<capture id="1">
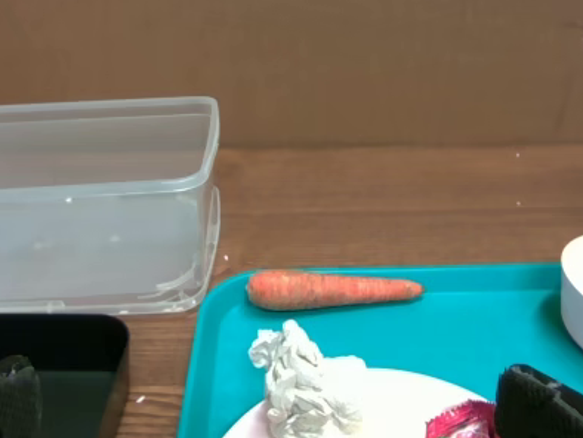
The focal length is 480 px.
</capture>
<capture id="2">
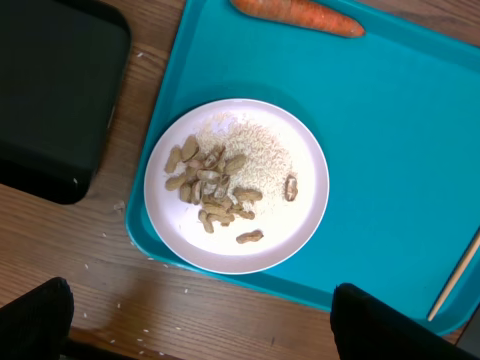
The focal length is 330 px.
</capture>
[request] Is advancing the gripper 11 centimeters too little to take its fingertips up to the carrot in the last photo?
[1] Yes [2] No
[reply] 1
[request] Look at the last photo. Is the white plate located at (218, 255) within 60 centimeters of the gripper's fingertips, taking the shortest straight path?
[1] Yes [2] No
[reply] 1
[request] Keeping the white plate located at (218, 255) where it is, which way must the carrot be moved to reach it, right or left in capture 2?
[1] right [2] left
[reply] 2
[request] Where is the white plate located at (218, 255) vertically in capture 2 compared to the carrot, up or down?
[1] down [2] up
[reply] 1
